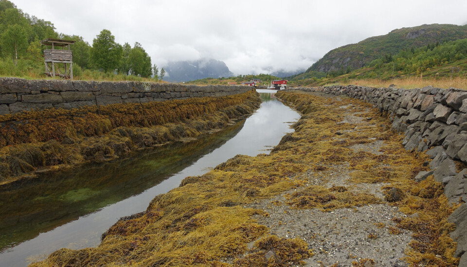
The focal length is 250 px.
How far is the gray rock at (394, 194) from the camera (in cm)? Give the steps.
Endpoints: (385, 194), (402, 194)
Actual span ≈ 34.3 cm
Apparent span = 402 − 385 = 17 px
Depth = focal length × actual span ÷ apparent span = 250 × 34.3 ÷ 17 = 504.4 cm
